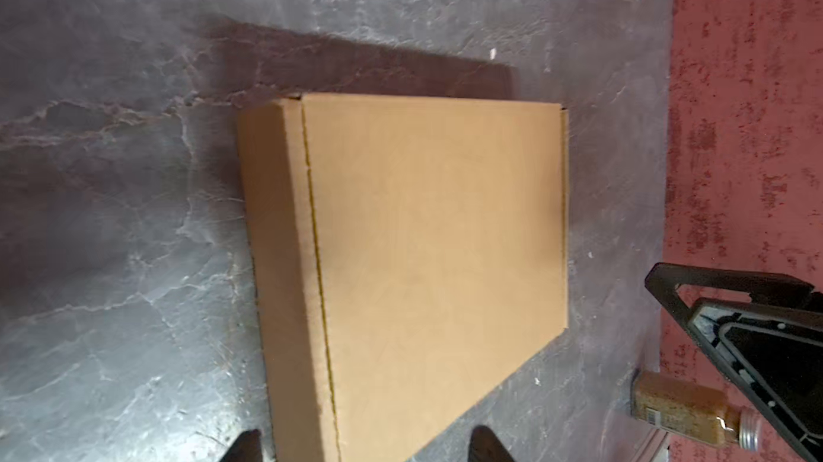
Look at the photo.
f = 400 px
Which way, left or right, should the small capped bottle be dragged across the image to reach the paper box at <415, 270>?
left

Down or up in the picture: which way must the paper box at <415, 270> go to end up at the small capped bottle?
down

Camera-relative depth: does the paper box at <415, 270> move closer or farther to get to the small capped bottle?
farther

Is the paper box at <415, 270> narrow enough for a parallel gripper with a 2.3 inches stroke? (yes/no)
no

